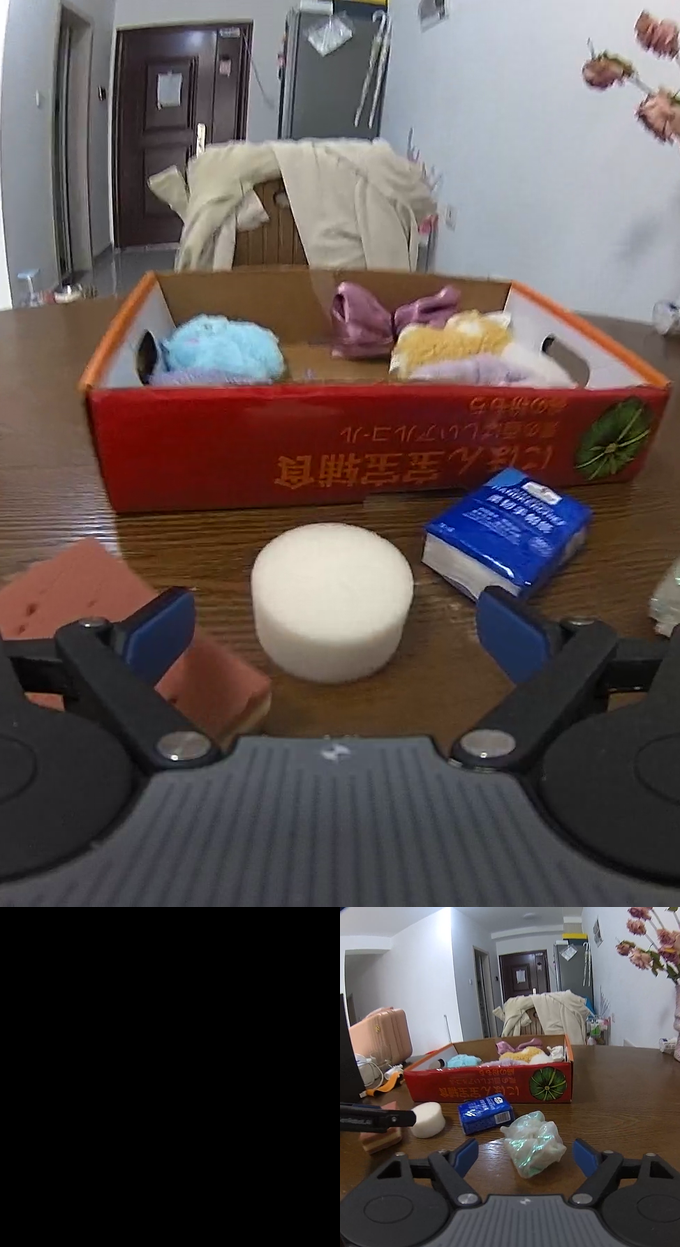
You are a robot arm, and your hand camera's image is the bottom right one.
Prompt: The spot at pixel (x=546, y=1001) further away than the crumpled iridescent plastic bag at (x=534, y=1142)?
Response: yep

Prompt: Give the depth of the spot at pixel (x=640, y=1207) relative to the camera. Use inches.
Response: around 1.5 in

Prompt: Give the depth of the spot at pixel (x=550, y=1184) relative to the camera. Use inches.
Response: around 6.5 in

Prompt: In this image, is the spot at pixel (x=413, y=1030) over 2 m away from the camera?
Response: yep

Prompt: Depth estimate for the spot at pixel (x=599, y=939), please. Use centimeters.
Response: around 155.5 cm

